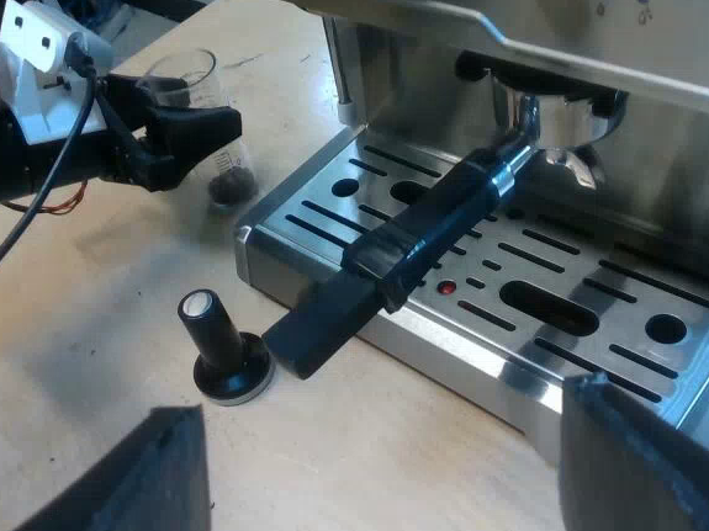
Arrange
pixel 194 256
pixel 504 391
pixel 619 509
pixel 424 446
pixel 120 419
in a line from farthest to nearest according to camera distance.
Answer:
1. pixel 194 256
2. pixel 120 419
3. pixel 424 446
4. pixel 504 391
5. pixel 619 509

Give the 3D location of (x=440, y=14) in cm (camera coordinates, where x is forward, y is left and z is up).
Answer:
(26.5, -3.0, 8.8)

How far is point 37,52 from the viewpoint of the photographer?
0.431m

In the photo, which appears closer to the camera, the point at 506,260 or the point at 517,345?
the point at 517,345

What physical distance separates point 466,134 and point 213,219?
0.730 feet

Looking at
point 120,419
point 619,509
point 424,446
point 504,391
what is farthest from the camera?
point 120,419

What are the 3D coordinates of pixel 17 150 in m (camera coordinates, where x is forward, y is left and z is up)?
(0.458, 0.201, 0.068)

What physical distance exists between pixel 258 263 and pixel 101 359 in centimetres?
13.0

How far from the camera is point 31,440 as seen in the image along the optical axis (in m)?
0.485

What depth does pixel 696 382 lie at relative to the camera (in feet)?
1.150

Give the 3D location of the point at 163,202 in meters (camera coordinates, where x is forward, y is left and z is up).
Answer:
(0.626, 0.157, 0.052)

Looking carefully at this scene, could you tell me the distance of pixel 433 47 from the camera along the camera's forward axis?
444 millimetres

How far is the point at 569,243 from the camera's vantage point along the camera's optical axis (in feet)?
1.403

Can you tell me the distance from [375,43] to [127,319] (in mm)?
258

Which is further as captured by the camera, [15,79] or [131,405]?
[131,405]

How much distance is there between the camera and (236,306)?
52.7 cm

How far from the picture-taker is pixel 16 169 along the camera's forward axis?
45.9 cm

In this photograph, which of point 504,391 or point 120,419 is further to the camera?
point 120,419

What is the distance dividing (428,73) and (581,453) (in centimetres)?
38.4

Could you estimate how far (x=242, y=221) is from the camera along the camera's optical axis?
0.503 meters

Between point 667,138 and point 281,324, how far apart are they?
0.714 feet

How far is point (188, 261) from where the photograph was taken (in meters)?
0.570

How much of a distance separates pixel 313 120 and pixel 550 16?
1.449 feet
